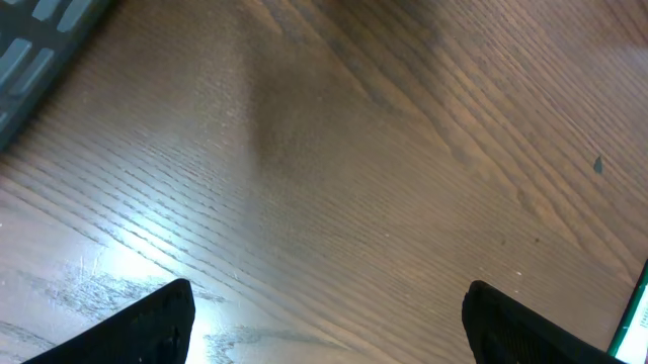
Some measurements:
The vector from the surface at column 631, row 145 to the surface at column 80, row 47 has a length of 18.4 inches.
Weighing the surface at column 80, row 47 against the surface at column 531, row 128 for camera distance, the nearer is the surface at column 80, row 47.
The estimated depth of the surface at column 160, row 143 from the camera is 8.4 inches.
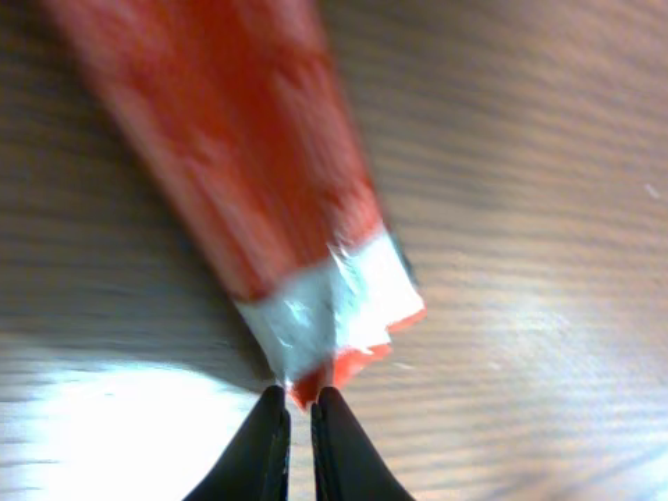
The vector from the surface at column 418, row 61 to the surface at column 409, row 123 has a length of 0.4 inches.
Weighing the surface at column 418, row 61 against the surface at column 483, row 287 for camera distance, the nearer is the surface at column 418, row 61.
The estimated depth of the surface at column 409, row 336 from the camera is 4.3 inches.
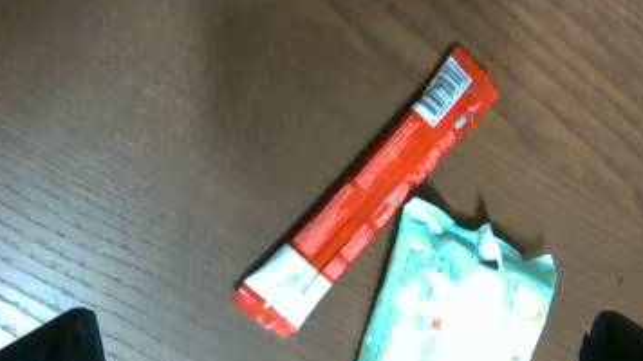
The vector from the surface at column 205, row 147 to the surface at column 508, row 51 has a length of 6.1 inches.
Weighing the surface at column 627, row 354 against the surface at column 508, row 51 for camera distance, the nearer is the surface at column 627, row 354.
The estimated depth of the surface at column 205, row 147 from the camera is 10.1 inches.
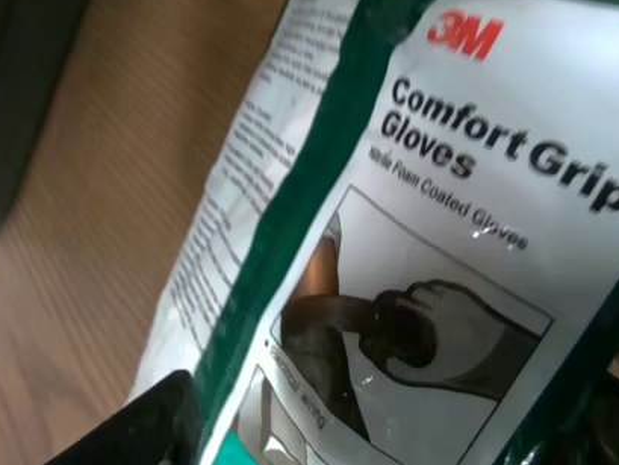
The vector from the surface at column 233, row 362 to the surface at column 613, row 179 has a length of 3.7 inches.
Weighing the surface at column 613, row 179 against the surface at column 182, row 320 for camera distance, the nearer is the surface at column 613, row 179.
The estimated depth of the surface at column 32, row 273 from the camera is 11.1 inches.
